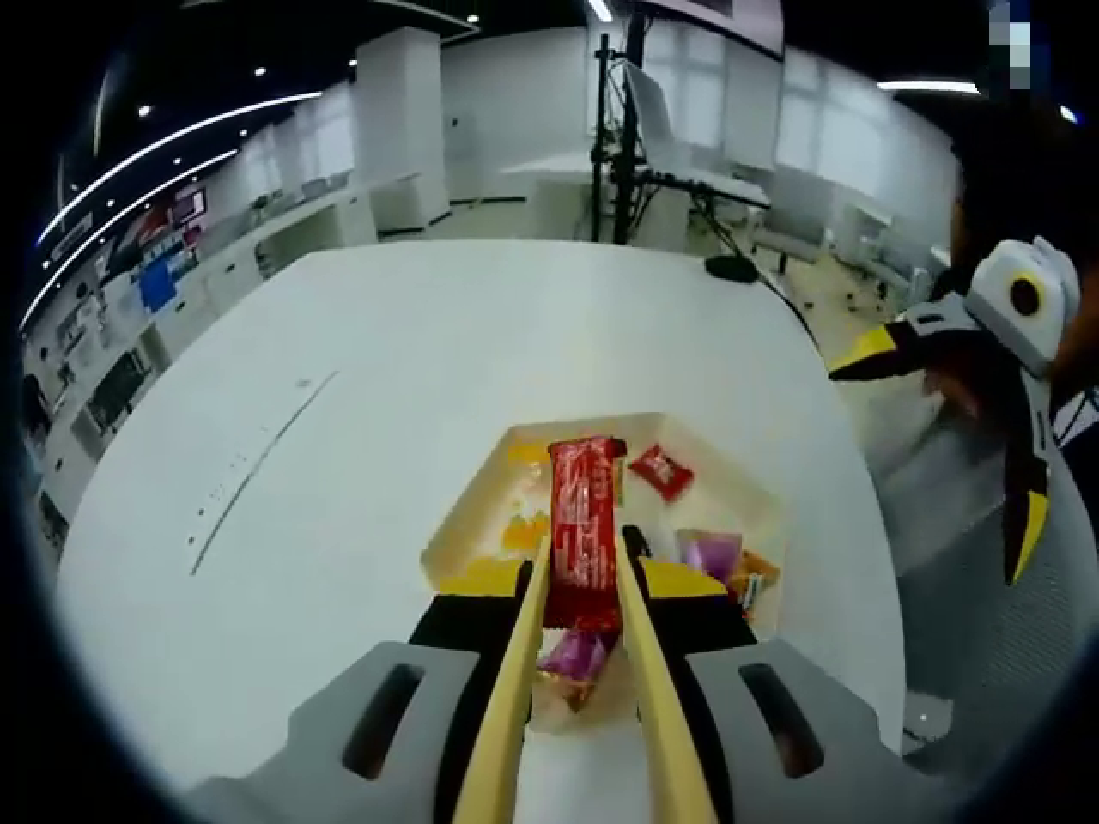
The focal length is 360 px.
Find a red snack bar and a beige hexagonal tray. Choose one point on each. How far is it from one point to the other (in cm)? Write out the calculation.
Red snack bar: at (670, 476), depth ≈ 24.2 cm
Beige hexagonal tray: at (723, 498), depth ≈ 23.2 cm
Offset in the image plane ≈ 4.0 cm
Depth offset = 24.2 − 23.2 = 1.0 cm
Total distance = √(offset in the image plane² + depth offset²) = √(4.0² + 1.0²) = 4.1 cm
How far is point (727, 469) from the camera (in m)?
0.231
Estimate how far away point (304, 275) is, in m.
0.634
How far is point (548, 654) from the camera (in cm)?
15.5
